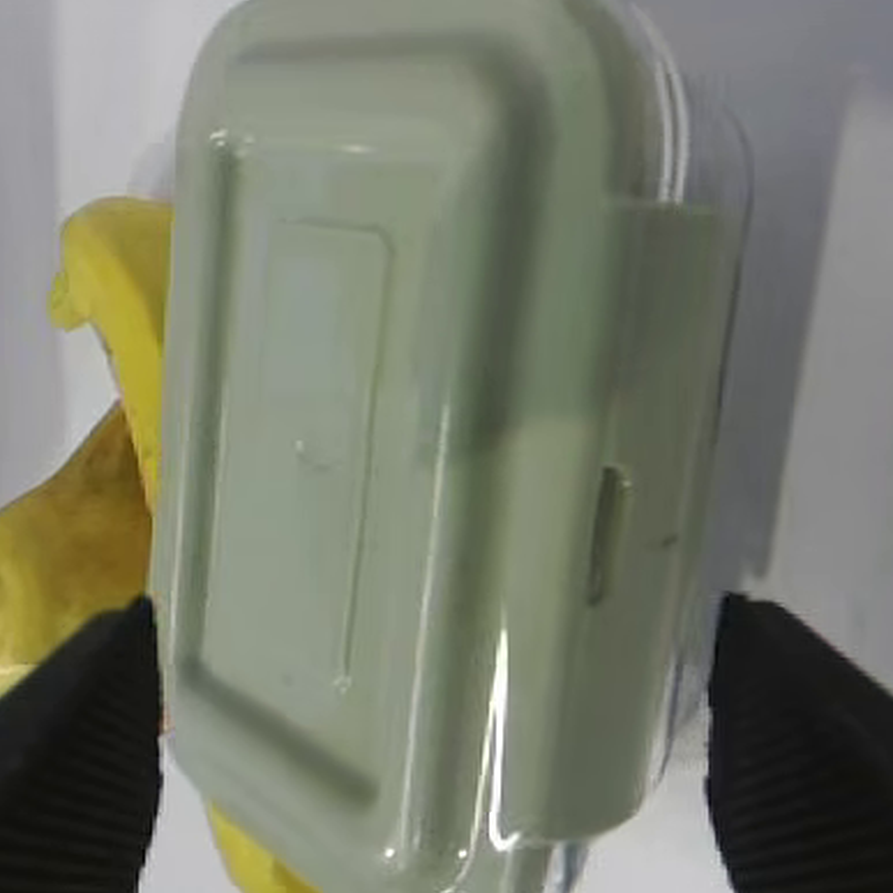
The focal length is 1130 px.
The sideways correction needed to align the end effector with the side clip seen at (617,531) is 2.4 centimetres right.
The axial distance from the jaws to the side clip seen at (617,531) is 2.5 centimetres.
